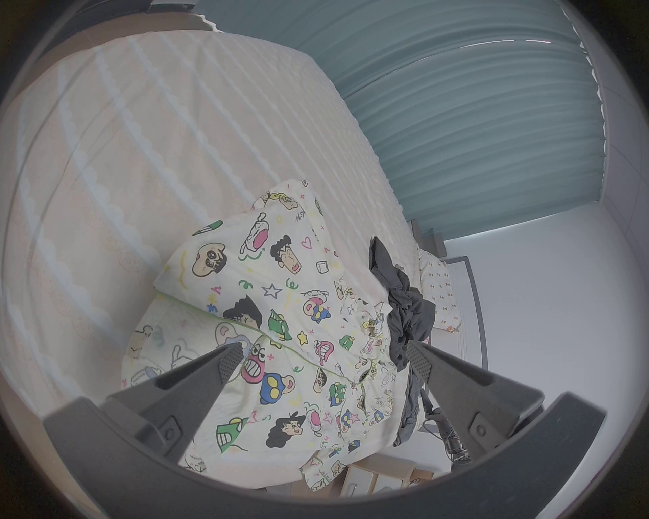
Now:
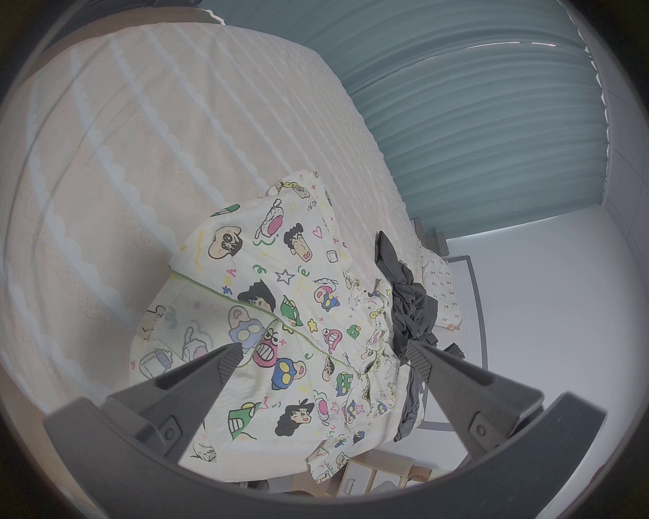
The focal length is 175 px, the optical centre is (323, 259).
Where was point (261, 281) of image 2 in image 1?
[246, 297]
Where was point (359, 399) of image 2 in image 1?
[354, 408]
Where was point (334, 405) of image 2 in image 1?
[327, 415]
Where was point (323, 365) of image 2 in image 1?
[314, 377]
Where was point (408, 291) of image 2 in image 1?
[404, 297]
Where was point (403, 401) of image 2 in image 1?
[402, 406]
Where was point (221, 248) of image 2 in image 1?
[206, 266]
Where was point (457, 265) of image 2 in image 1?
[456, 266]
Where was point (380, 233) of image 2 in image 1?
[375, 239]
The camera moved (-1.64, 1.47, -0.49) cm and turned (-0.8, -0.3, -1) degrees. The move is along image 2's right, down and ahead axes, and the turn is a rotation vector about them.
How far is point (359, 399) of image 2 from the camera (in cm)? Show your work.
In image 1: (354, 408)
Lens distortion: too large to triangulate
Depth ≈ 31.7 cm
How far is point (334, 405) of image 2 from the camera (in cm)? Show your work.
In image 1: (327, 415)
Lens distortion: too large to triangulate
Depth ≈ 25.5 cm
